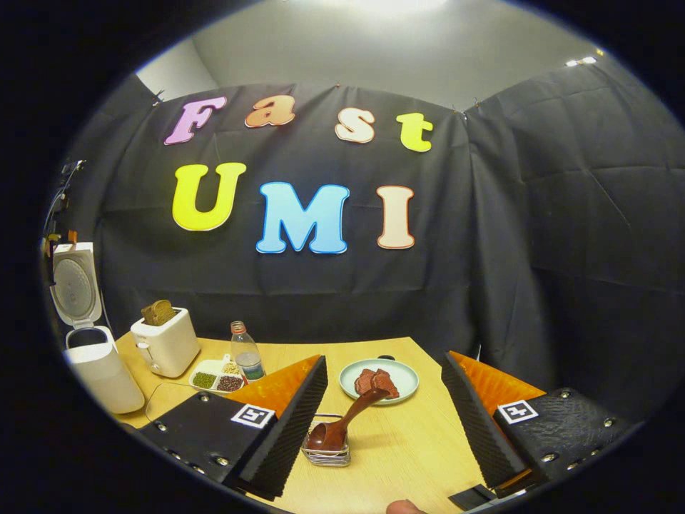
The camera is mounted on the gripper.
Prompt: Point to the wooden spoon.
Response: 344,421

